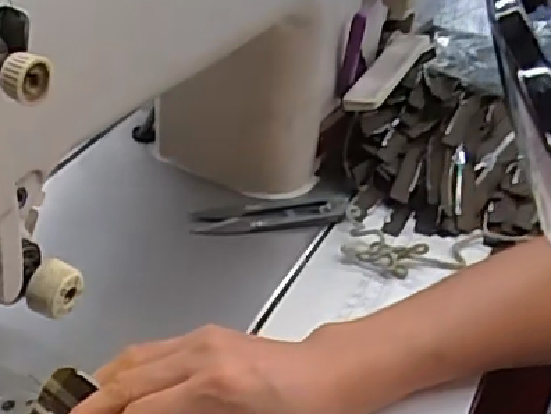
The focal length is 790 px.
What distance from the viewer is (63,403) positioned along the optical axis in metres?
0.366

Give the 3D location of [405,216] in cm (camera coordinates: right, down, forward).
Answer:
(8.7, 0.7, 53.3)

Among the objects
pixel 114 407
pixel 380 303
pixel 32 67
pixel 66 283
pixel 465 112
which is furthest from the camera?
pixel 465 112

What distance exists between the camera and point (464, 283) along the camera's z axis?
0.430 metres

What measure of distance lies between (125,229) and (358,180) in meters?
0.164

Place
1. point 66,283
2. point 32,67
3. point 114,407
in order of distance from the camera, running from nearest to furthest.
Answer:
1. point 32,67
2. point 66,283
3. point 114,407

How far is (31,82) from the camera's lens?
0.226 m

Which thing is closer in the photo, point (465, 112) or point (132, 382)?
point (132, 382)

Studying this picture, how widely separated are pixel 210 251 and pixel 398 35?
0.222 meters

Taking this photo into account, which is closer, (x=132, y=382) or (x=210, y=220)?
(x=132, y=382)

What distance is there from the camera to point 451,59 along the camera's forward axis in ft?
2.027

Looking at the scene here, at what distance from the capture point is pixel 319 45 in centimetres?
51.5

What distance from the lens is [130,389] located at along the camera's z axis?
350 mm

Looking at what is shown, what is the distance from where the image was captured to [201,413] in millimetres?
335

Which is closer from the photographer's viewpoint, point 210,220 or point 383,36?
point 210,220

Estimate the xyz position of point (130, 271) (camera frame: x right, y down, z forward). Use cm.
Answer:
(-9.2, 4.1, 49.7)

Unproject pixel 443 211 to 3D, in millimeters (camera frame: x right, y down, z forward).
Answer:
(111, 3, 525)

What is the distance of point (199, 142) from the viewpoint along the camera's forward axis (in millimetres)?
549

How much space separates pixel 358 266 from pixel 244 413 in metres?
0.168

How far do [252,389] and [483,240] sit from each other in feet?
0.777

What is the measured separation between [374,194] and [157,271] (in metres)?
0.156

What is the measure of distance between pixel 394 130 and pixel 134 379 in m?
0.286

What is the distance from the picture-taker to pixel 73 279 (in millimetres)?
277
